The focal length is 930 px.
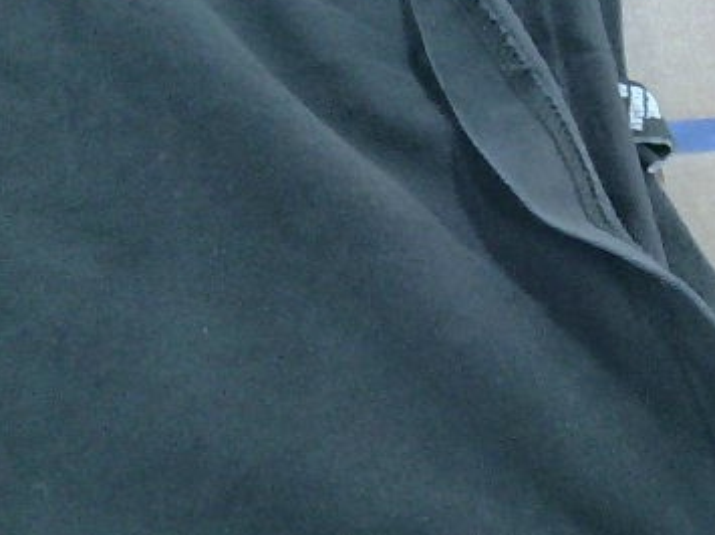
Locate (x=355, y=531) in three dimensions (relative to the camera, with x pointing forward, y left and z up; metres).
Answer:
(0.207, 0.000, -0.059)

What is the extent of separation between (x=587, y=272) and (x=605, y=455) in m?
0.042

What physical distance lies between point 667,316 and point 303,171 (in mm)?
94

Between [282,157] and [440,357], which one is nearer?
[440,357]

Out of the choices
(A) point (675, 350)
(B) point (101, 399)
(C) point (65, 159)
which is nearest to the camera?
(A) point (675, 350)

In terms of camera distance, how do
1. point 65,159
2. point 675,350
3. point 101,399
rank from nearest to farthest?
1. point 675,350
2. point 101,399
3. point 65,159

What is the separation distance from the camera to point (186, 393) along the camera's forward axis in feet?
0.732

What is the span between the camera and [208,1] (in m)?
0.261

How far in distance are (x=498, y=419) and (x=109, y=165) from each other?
0.119 m

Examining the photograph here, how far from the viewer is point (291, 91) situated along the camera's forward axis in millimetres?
246

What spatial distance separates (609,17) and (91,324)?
15.9 cm

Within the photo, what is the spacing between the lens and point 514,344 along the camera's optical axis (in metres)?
0.210

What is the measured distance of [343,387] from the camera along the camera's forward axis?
21.7 centimetres

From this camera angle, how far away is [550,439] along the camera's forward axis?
202mm

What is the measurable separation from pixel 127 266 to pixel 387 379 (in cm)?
7.1

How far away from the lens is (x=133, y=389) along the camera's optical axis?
22.6 cm

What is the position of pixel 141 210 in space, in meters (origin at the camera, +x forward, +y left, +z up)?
(0.242, 0.053, 0.014)

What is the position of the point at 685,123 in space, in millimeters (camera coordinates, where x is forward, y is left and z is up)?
(248, -90, 40)

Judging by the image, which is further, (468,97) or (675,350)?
(468,97)

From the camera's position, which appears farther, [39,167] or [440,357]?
[39,167]

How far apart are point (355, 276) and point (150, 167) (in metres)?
0.062

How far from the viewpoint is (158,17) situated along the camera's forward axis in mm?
254

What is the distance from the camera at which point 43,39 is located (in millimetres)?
259
